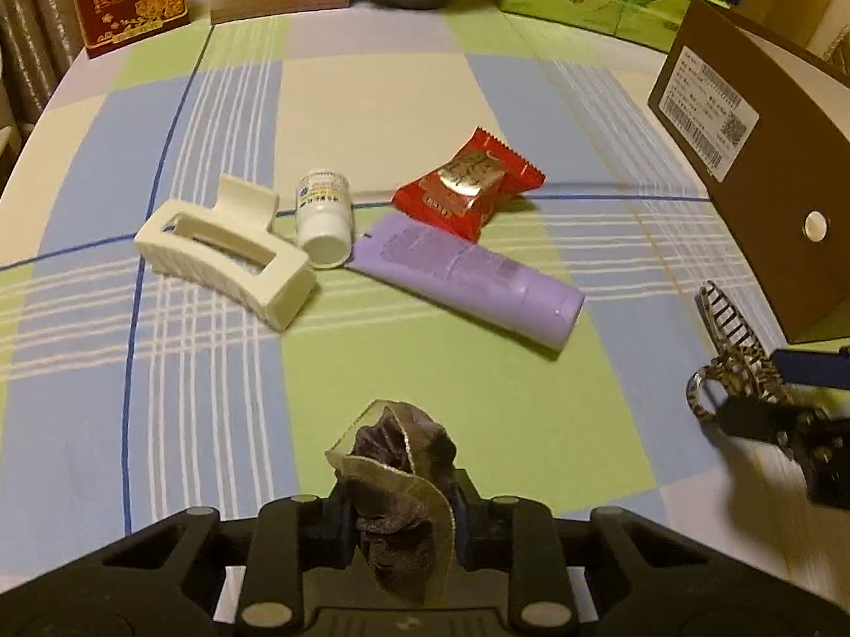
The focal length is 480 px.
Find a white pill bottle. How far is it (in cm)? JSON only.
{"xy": [323, 218], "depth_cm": 20.3}
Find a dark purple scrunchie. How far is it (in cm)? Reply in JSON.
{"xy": [397, 460], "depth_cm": 12.6}
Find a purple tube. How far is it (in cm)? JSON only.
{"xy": [467, 276], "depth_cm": 19.8}
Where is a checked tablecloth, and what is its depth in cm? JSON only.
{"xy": [98, 404], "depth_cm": 17.5}
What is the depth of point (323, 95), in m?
0.280
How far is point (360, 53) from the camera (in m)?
0.311
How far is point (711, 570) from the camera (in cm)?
6.2
